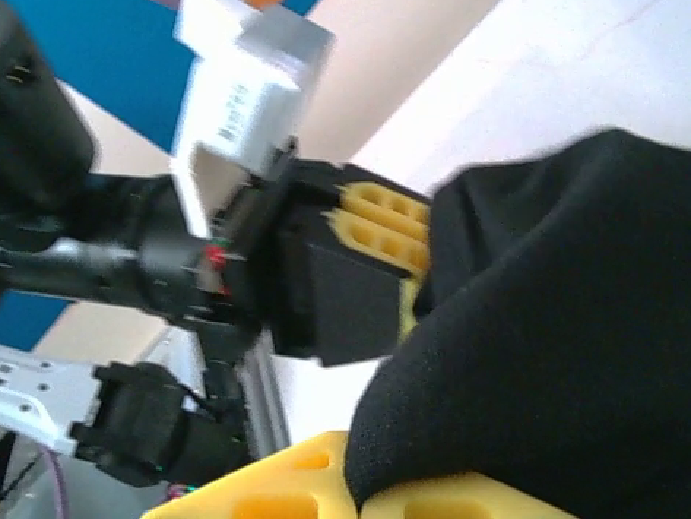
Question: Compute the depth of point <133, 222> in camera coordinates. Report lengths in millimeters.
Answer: Roughly 220 mm.

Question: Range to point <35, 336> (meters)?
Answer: Roughly 0.769 m.

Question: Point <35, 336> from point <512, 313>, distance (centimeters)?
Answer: Roughly 81.5 cm.

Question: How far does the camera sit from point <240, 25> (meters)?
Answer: Roughly 0.170 m.

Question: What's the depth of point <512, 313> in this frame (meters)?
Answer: Roughly 0.089 m.

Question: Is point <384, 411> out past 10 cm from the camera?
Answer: No.

